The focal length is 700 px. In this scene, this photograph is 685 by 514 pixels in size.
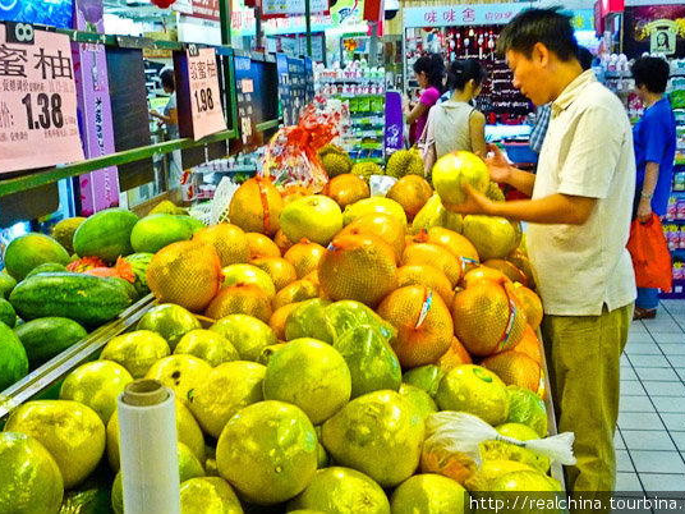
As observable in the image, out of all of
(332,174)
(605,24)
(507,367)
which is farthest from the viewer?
(605,24)

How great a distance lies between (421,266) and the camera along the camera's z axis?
2.01 metres

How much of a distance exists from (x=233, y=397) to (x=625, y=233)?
1.68 meters

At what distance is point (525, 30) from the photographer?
2.41m

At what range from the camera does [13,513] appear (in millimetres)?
996

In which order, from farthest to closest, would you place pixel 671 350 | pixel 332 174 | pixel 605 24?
pixel 605 24, pixel 671 350, pixel 332 174

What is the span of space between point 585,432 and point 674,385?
251cm

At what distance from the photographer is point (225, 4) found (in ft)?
10.2

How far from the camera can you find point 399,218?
8.98 feet

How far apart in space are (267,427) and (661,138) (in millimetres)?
5241

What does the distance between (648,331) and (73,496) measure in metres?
5.53

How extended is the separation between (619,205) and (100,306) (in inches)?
67.2

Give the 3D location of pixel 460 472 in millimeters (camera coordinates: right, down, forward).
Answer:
(220, 400, 1300)

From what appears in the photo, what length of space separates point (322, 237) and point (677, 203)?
5.67 m

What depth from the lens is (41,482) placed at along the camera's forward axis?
3.39 feet

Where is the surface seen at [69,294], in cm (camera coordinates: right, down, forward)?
(-67, 9, 170)

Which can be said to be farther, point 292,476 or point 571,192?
point 571,192

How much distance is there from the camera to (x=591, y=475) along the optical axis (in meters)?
2.52

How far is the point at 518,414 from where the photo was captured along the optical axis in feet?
5.29

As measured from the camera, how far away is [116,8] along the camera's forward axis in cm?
995

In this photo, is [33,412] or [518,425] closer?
[33,412]

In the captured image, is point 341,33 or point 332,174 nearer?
point 332,174

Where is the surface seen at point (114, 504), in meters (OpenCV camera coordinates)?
(-0.37, 0.40, 1.11)
